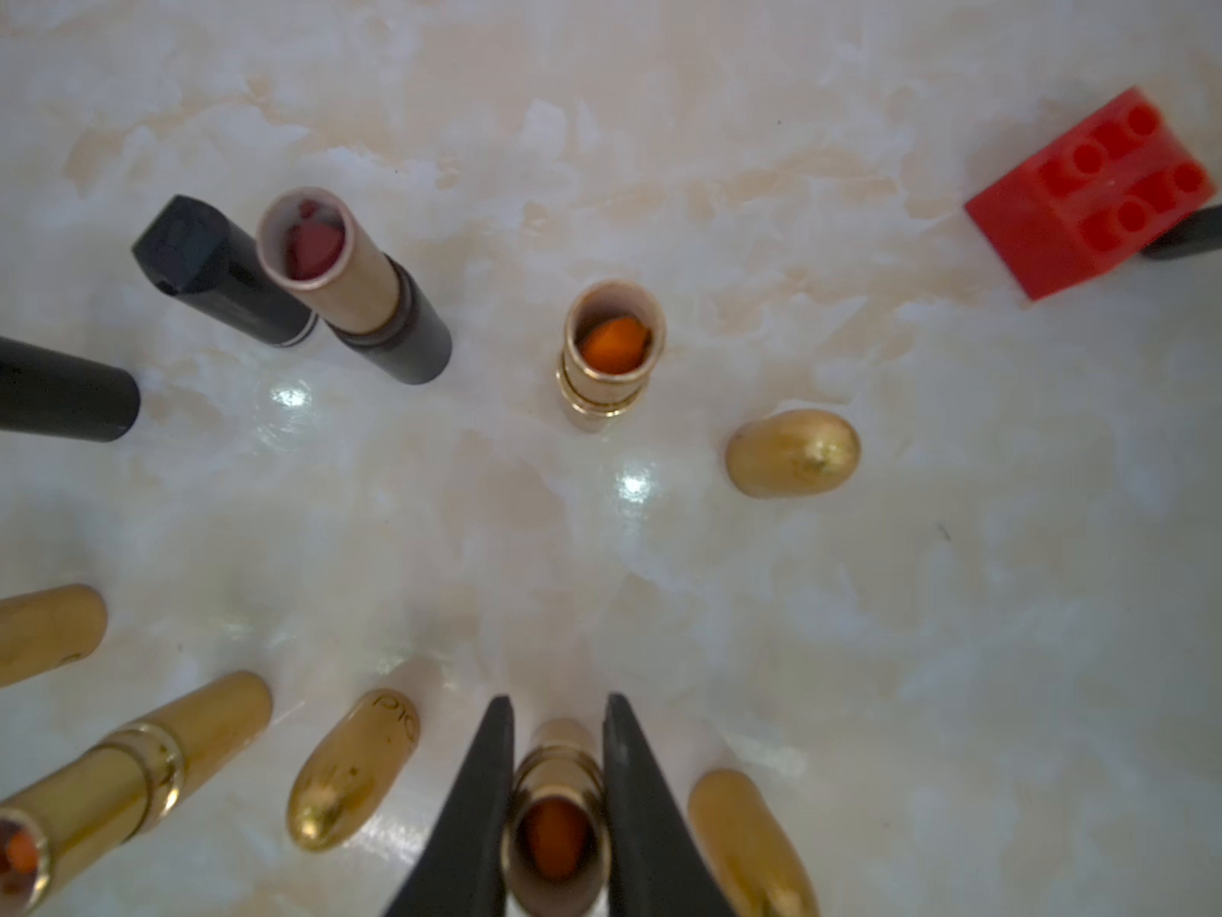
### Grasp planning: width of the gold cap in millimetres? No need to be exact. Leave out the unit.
17

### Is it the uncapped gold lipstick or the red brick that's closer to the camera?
uncapped gold lipstick

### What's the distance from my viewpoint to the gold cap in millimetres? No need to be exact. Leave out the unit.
106

